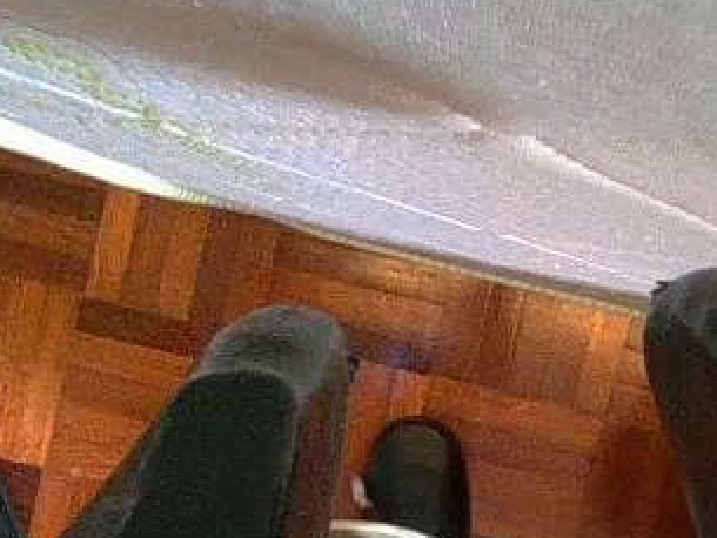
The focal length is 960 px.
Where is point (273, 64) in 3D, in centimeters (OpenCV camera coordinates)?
(-1.1, -2.8, 13.4)

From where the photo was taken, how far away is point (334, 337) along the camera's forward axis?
0.339 ft

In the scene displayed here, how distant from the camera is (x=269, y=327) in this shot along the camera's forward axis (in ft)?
0.33

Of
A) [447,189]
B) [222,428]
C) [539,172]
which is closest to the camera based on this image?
[222,428]

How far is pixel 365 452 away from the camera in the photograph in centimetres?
67.4

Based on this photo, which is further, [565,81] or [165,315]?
[165,315]

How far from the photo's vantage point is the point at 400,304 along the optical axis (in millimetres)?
669

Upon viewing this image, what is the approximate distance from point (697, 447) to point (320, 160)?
132 mm

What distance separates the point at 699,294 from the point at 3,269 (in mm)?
688

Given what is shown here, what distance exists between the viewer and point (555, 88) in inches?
4.22

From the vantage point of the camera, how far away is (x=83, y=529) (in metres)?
0.07

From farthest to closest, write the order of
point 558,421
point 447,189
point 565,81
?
point 558,421, point 447,189, point 565,81

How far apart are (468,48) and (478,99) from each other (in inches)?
0.68

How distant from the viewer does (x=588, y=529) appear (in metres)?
0.66

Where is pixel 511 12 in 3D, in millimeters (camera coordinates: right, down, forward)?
(14, -24, 88)

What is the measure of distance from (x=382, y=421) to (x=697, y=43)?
1.989 feet

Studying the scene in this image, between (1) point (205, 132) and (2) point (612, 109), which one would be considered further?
(1) point (205, 132)

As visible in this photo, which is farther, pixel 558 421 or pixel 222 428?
pixel 558 421

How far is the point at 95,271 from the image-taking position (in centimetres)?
71.0

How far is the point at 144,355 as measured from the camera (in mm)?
705

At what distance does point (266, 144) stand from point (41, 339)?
55.5 cm

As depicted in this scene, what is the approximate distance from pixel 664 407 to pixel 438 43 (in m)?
0.05

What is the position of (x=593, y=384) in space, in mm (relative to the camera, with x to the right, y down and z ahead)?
(164, 81, 650)
